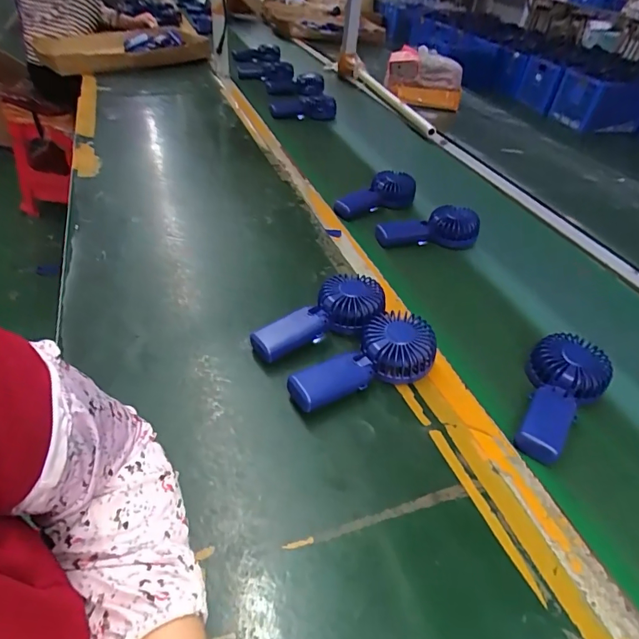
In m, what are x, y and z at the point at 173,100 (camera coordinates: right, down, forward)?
(-0.372, -0.556, 1.102)

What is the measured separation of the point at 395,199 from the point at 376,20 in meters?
1.216

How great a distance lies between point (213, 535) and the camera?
36.3 cm

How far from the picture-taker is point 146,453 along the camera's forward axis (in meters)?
0.335

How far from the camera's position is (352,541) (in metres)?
0.370

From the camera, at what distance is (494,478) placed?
0.426 meters

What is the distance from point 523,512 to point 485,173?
0.752 metres

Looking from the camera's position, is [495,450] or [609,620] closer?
[609,620]

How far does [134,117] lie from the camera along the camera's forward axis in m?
1.009

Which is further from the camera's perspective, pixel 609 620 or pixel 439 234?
pixel 439 234

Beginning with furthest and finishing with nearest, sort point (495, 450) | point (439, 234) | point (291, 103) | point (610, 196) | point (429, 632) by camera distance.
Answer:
point (291, 103) → point (610, 196) → point (439, 234) → point (495, 450) → point (429, 632)

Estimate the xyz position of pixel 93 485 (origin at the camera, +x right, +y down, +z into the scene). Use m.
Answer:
(-0.150, 0.110, 0.289)

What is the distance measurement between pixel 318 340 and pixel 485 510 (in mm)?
256

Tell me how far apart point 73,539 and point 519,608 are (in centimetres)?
33.7

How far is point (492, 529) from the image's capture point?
0.391 metres

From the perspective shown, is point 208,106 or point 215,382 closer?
point 215,382

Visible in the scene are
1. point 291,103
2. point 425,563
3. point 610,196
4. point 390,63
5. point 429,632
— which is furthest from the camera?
point 390,63

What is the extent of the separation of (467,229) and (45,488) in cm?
67.0

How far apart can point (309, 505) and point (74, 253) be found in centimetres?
47.1

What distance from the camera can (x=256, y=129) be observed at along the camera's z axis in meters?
0.977

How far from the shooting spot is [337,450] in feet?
1.441

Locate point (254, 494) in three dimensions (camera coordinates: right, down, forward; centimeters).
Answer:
(-6.0, 15.9, 39.6)

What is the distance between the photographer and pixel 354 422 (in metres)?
0.463
